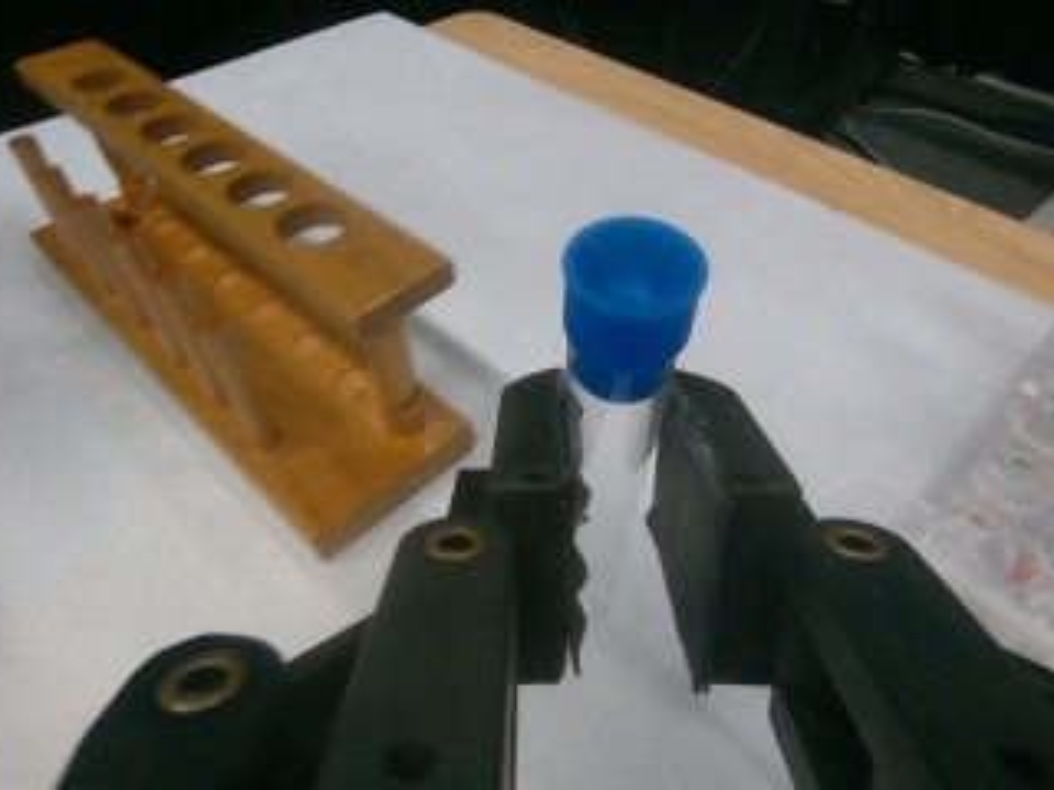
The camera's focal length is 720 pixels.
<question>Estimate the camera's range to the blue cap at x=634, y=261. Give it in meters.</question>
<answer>0.072 meters.</answer>
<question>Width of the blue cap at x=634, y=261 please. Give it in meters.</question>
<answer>0.012 meters.</answer>
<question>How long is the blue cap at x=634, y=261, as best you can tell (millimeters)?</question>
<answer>19 millimeters.</answer>
